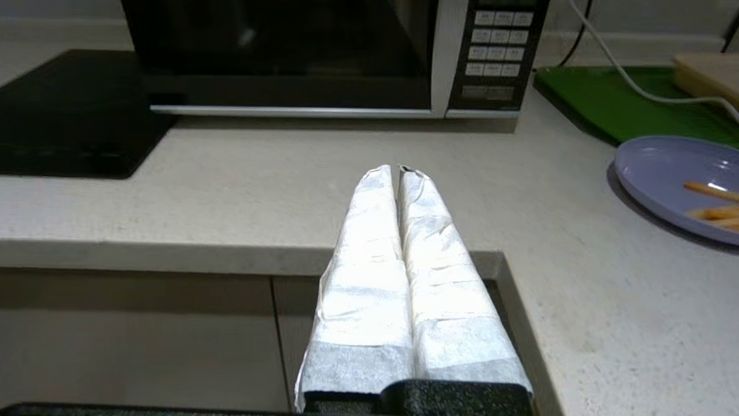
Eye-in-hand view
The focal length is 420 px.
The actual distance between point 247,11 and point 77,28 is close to 57.1 cm.
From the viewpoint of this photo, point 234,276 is 41.4 cm away.
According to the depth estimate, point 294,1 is 45.2 cm from the camera.
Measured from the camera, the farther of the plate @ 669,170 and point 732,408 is the plate @ 669,170.
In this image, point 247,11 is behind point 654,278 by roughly 8.8 cm.
